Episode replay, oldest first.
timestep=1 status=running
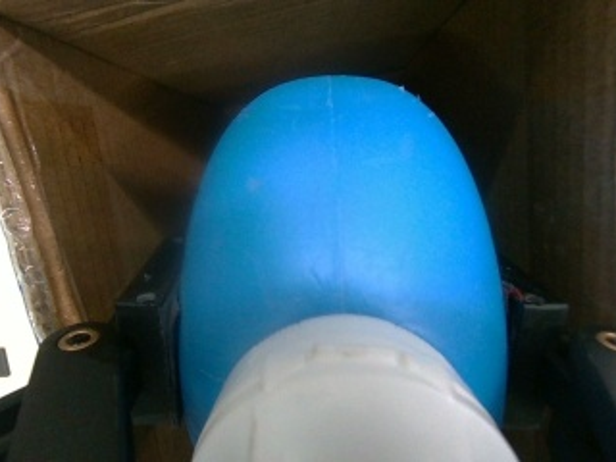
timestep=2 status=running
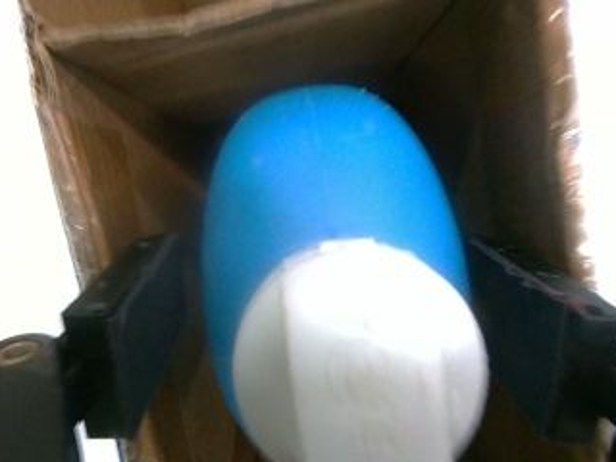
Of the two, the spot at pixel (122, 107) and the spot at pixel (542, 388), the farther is the spot at pixel (122, 107).
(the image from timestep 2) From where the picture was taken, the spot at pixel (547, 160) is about 0.085 m away.
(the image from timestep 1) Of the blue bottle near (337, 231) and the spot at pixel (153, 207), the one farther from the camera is the spot at pixel (153, 207).
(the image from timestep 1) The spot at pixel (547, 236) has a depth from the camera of 0.081 m.
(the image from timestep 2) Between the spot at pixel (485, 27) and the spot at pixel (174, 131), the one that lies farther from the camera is the spot at pixel (174, 131).
